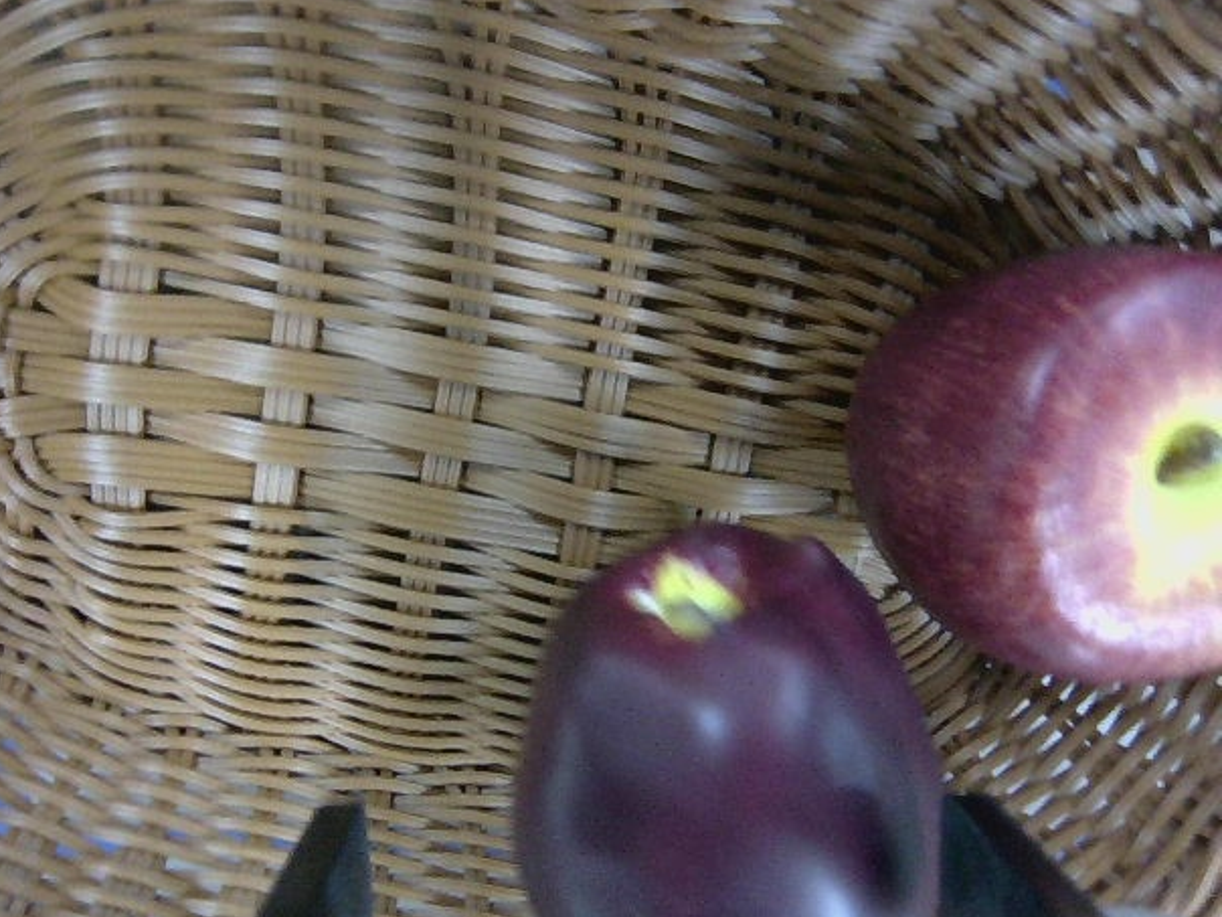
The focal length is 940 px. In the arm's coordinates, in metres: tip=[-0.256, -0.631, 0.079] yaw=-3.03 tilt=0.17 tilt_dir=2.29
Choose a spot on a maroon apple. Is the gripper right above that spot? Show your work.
Maroon apple: at (729, 778)
Where the gripper would land: (649, 821)
Gap right in the image ≈ 0.012 m
Gap up in the image ≈ 0.012 m
Image right, in the arm's axes = (cos(yaw), sin(yaw)) = (cos(-3.03), sin(-3.03)) = (-0.994, -0.111)
Image up, in the arm's axes = (-sin(yaw), cos(yaw)) = (0.111, -0.994)
Move = gap right × image right + gap up × image up = 0.012 × (-0.994, -0.111) + 0.012 × (0.111, -0.994) = (-0.011, -0.013) m
New position = tip + move = (-0.256, -0.631) + (-0.011, -0.013) = (-0.267, -0.644) m
Distance to move = √((-0.011)² + (-0.013)²) = 0.017 m
Lined up (within 0.02 m)? 0.017 < 0.02, so yes
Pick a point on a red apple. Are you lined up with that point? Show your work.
Red apple: at (1034, 418)
Where the gripper would land: (649, 821)
Gap right in the image ≈ 0.062 m
Gap up in the image ≈ 0.068 m
Image right, in the arm's axes = (cos(yaw), sin(yaw)) = (cos(-3.03), sin(-3.03)) = (-0.994, -0.111)
Image up, in the arm's axes = (-sin(yaw), cos(yaw)) = (0.111, -0.994)
Move = gap right × image right + gap up × image up = 0.062 × (-0.994, -0.111) + 0.068 × (0.111, -0.994) = (-0.054, -0.074) m
New position = tip + move = (-0.256, -0.631) + (-0.054, -0.074) = (-0.310, -0.705) m
Distance to move = √((-0.054)² + (-0.074)²) = 0.092 m
Lined up (within 0.02 m)? 0.092 ≥ 0.02, so no
